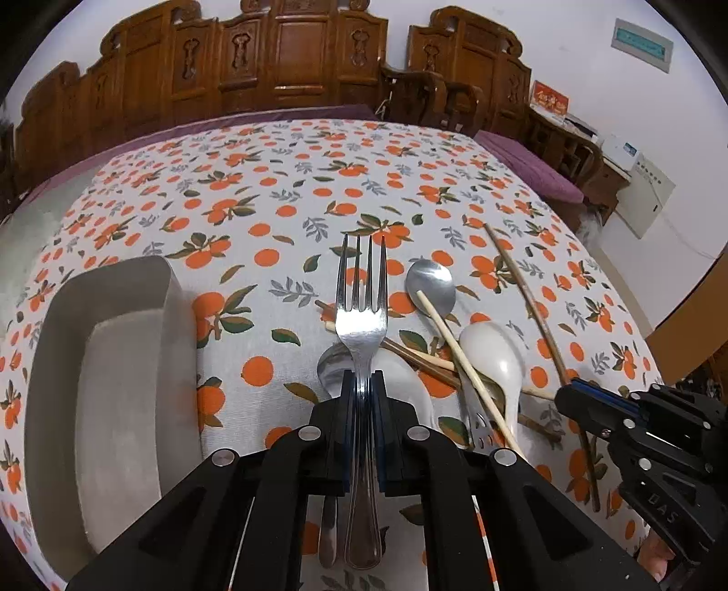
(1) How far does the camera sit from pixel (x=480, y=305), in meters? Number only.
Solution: 0.224
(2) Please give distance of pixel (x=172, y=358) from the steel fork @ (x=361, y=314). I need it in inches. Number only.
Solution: 4.1
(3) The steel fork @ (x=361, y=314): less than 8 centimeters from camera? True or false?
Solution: false
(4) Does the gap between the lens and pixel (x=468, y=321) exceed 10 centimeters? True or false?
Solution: true
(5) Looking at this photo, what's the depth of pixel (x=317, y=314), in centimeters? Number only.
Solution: 19.7
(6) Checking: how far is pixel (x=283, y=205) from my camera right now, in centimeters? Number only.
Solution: 27.1
